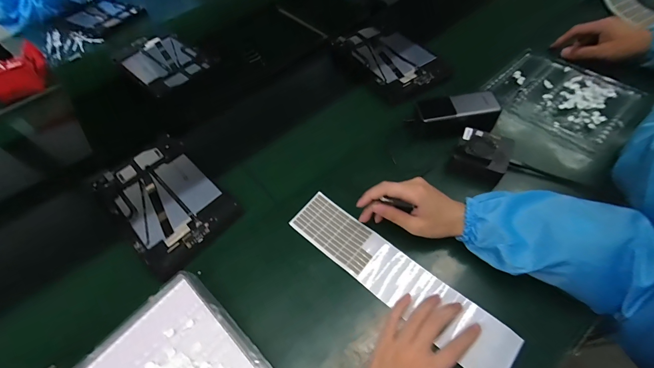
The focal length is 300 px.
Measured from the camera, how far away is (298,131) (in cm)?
59.8

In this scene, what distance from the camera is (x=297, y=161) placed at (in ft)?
1.783

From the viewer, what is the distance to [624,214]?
347mm

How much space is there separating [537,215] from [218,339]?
0.409 metres

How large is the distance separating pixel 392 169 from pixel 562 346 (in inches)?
11.93

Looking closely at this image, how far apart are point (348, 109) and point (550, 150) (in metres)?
0.356

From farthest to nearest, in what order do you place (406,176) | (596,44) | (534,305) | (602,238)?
(596,44)
(406,176)
(534,305)
(602,238)

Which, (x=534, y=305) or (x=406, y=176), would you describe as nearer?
(x=534, y=305)

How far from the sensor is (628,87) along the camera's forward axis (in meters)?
0.533

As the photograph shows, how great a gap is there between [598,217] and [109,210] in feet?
2.238

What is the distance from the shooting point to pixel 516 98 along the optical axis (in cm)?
55.4

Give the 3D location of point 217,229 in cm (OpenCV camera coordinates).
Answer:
(-16.4, 6.8, 45.5)

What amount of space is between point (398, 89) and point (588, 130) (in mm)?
320

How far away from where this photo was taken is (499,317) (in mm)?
361

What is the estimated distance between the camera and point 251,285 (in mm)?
414

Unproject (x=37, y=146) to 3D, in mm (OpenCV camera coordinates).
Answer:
(-770, -100, 809)

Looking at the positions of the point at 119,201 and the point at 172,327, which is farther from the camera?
the point at 119,201

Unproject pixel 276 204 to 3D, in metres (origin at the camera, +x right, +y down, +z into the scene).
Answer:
(-0.080, 0.032, 0.486)

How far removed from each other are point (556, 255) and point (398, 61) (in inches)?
18.10

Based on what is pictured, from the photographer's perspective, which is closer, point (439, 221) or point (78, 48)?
point (439, 221)

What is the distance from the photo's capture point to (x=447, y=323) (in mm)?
323

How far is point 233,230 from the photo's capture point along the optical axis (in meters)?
0.456

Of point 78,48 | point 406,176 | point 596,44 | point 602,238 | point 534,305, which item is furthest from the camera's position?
point 78,48
